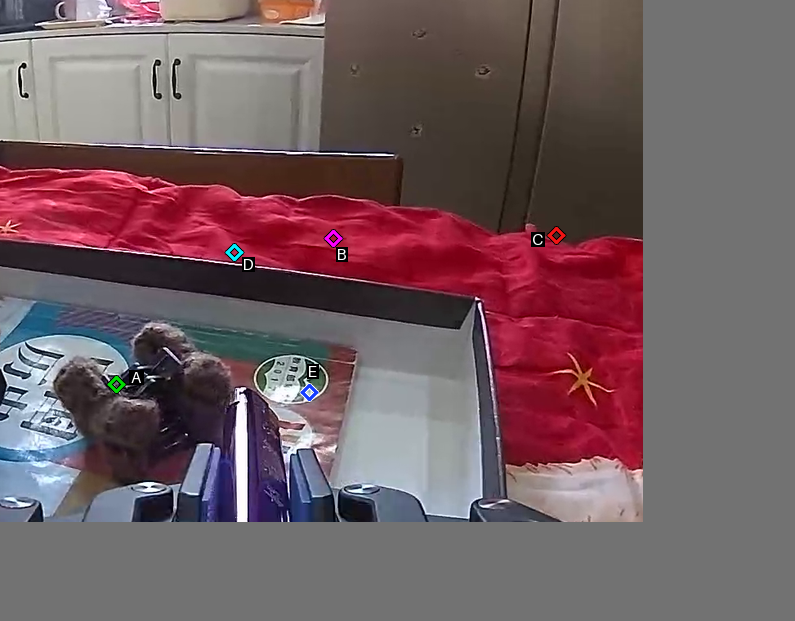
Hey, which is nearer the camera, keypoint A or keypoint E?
Keypoint A.
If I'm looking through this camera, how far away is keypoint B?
Approx. 36.3 cm.
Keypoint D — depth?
Approx. 34.5 cm.
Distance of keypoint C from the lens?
Approx. 120.6 cm.
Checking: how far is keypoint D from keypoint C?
Approx. 101.8 cm.
